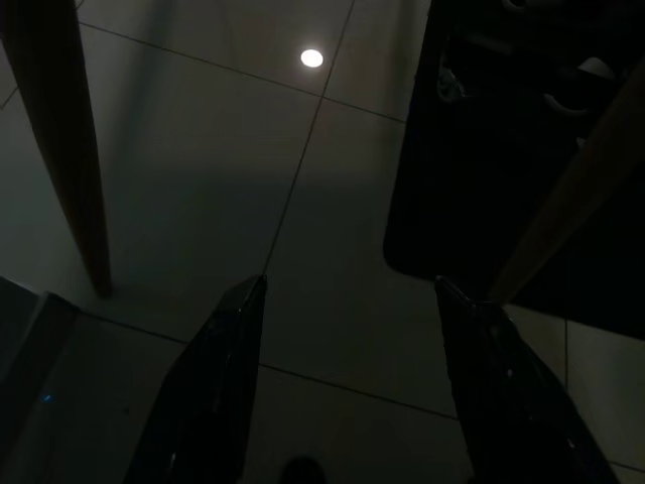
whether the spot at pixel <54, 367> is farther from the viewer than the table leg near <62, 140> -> Yes
